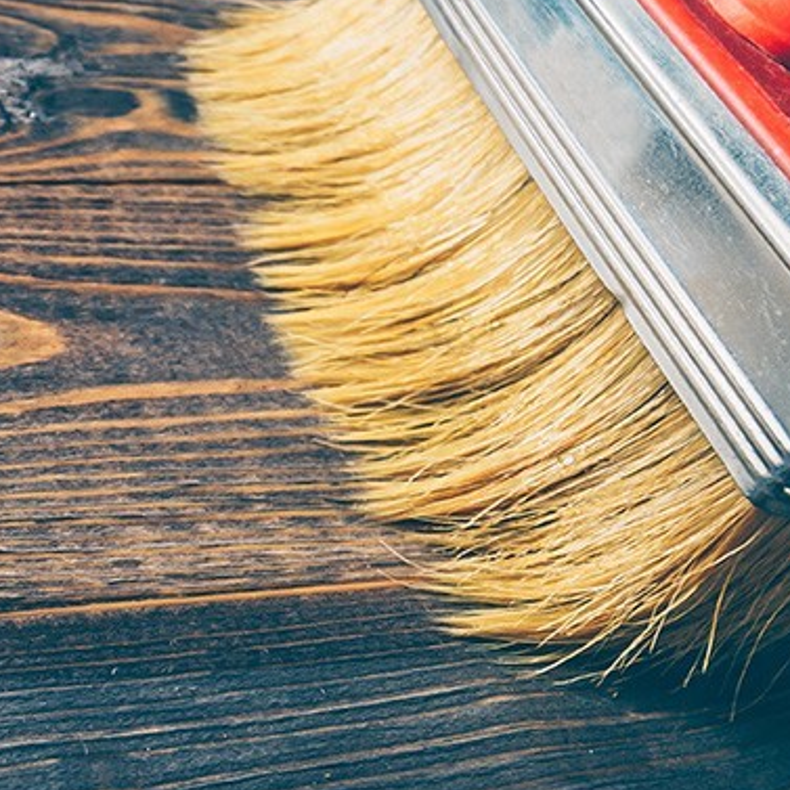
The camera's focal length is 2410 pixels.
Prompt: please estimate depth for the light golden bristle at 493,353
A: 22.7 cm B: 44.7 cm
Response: B

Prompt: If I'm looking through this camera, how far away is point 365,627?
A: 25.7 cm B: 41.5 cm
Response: B

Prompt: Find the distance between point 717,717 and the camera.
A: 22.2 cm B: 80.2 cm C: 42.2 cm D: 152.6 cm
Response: C

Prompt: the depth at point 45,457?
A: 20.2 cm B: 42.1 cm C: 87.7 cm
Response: B

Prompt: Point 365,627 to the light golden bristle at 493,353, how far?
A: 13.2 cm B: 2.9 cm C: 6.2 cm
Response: C

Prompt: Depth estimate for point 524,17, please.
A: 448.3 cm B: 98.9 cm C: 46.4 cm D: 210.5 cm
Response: C

